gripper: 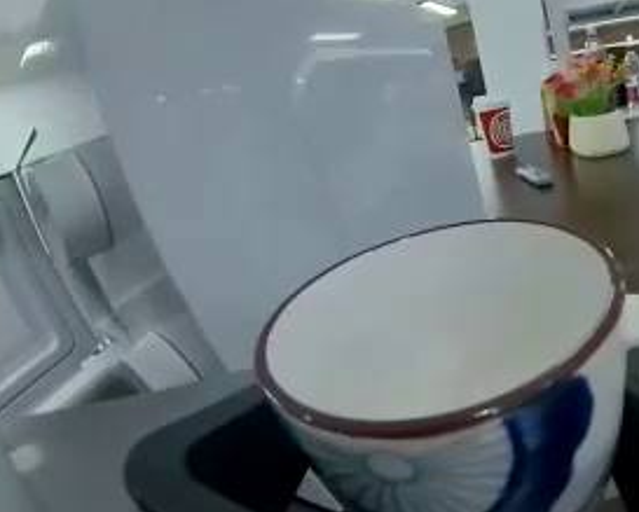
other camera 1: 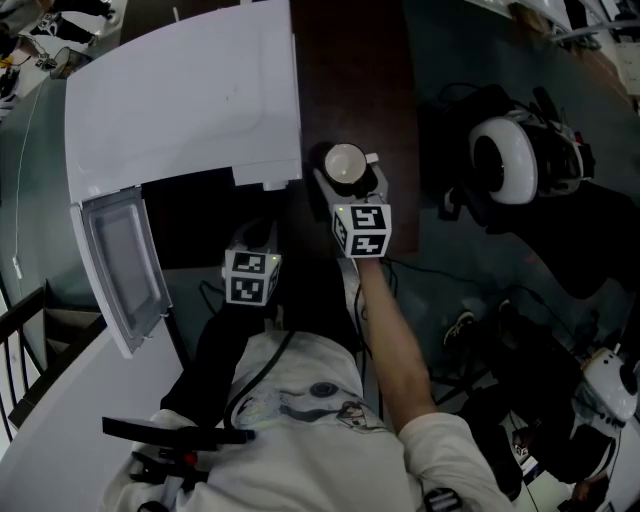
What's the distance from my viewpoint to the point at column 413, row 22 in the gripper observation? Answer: About 0.224 meters
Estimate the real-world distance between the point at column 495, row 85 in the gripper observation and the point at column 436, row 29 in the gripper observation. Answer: About 0.825 meters
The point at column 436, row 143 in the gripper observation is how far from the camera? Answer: About 0.248 meters
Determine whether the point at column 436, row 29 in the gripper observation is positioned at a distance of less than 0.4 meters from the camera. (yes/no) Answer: Yes
